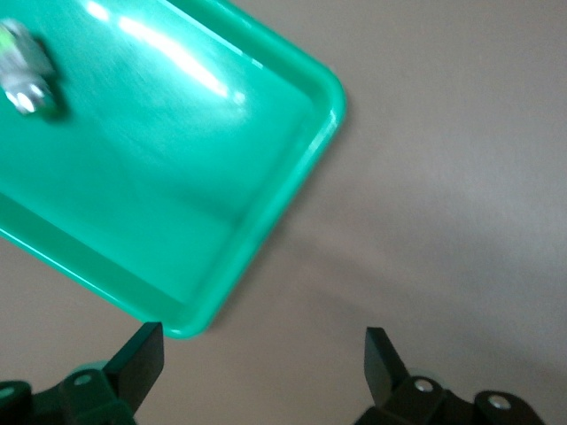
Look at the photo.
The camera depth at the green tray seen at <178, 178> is 28.7 cm.
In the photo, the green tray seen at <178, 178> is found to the left of the gripper.
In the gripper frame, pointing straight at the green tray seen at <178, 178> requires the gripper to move up.
